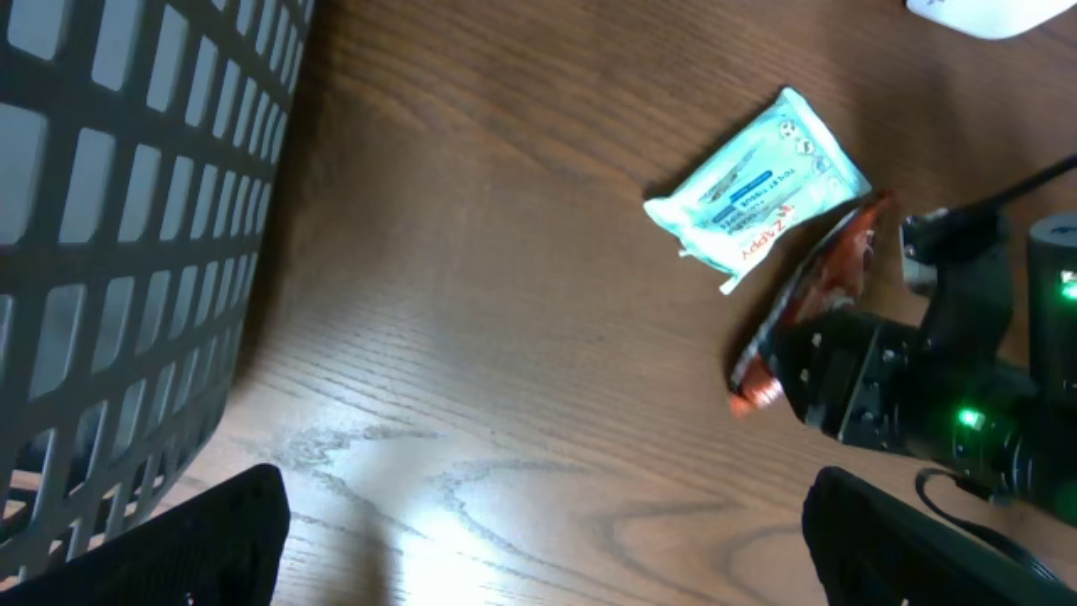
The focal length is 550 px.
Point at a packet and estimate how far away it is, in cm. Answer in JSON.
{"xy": [779, 175], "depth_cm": 33.8}
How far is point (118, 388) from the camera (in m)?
0.17
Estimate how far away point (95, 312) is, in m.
0.14
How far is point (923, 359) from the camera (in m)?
0.26
